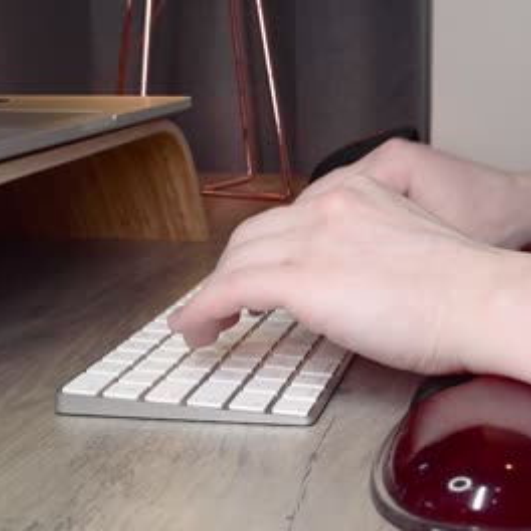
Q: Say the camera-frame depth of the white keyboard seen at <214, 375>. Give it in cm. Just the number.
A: 66.5
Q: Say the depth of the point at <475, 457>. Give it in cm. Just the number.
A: 54.4
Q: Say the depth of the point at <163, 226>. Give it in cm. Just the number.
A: 99.1
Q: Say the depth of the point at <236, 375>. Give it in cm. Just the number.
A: 66.6
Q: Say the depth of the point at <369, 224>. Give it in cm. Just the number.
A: 66.5
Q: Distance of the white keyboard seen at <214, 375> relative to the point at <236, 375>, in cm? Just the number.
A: 0.9
